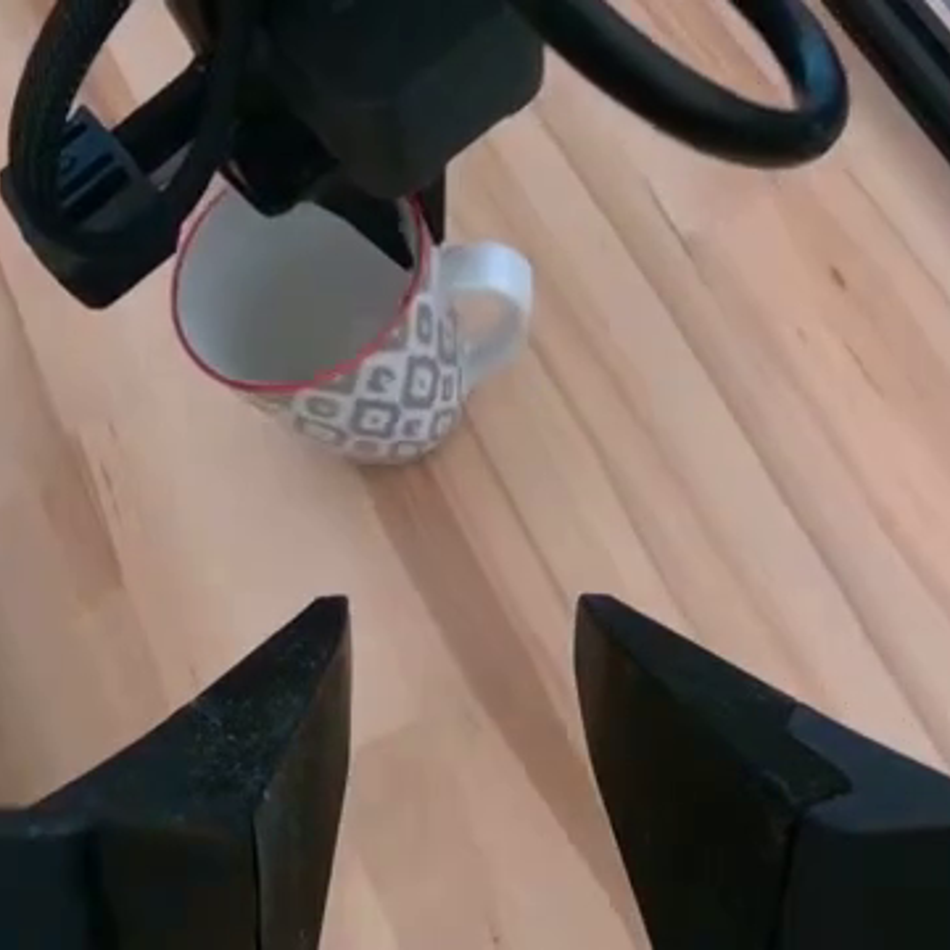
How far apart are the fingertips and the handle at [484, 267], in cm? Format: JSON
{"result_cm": 19.3}
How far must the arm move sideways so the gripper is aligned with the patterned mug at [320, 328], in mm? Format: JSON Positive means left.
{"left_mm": 36}
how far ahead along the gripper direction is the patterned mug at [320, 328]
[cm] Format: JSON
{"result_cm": 19.6}
